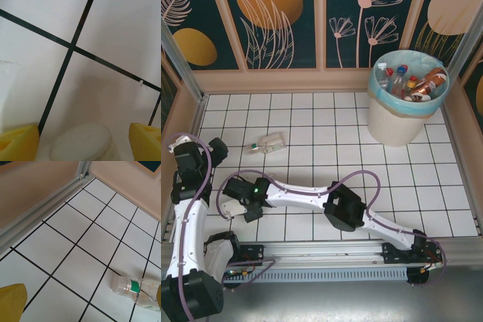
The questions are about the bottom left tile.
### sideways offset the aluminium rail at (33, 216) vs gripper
left 14.6 cm

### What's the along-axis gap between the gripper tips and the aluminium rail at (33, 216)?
about 26.2 cm

